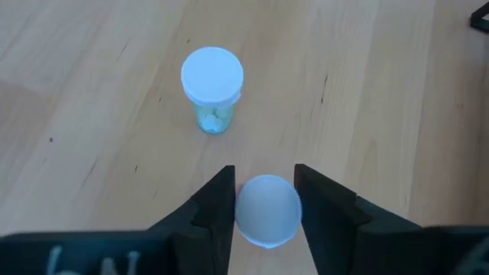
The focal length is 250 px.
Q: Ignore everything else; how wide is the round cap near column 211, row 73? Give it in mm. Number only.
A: 26
